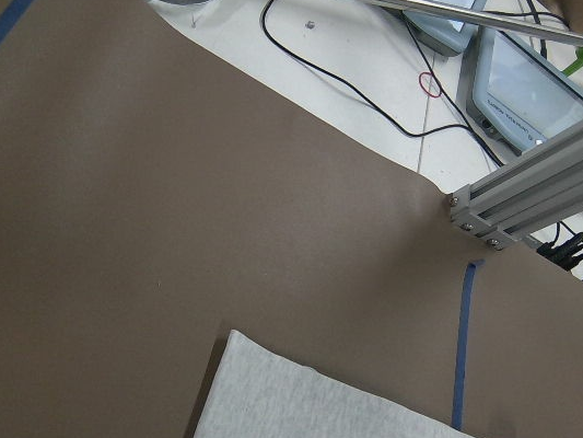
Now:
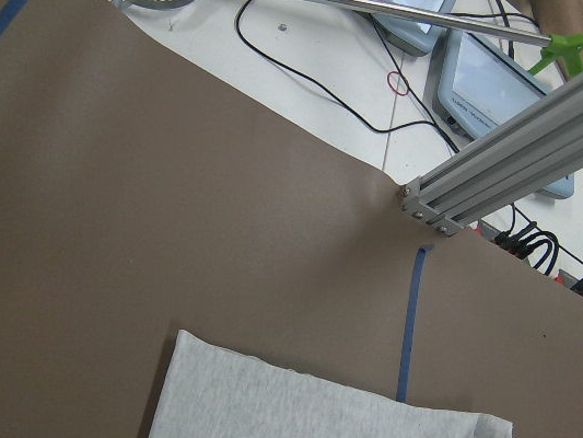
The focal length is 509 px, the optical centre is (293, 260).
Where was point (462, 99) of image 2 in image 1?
[497, 101]
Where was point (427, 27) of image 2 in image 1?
[459, 25]
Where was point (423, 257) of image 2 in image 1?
[473, 273]
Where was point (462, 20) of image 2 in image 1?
[497, 17]
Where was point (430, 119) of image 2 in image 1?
[464, 123]
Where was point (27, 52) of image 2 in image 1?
[43, 45]
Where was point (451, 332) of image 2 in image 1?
[506, 356]
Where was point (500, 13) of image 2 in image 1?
[531, 12]
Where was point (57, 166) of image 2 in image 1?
[76, 174]
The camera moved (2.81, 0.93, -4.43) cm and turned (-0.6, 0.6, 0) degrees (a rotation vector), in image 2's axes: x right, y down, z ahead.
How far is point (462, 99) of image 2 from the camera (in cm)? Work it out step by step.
Same point in image 1: (497, 101)
Lens distortion: small
With the camera's turn undone = (497, 101) rotated by (0.6, -0.6, 0) degrees = (492, 96)
Shift in x = 492 - 462 = 30 px
Pixels from centre = 492 - 293 = 199 px
Depth = (focal length * move right - pixels from centre * move ahead) / shift = (509 * 2.81 - 199 * (-4.43)) / 30 = (1430.29 - (-881.57)) / 30 = 2311.86 / 30 = 77.1 cm
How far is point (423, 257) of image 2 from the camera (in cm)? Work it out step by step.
Same point in image 1: (473, 273)
Lens distortion: small
With the camera's turn undone = (473, 273) rotated by (0.6, -0.6, 0) degrees = (467, 268)
Shift in x = 467 - 423 = 44 px
Pixels from centre = 467 - 293 = 174 px
Depth = (focal length * move right - pixels from centre * move ahead) / shift = (509 * 2.81 - 174 * (-4.43)) / 44 = (1430.29 - (-770.82)) / 44 = 2201.11 / 44 = 50.0 cm
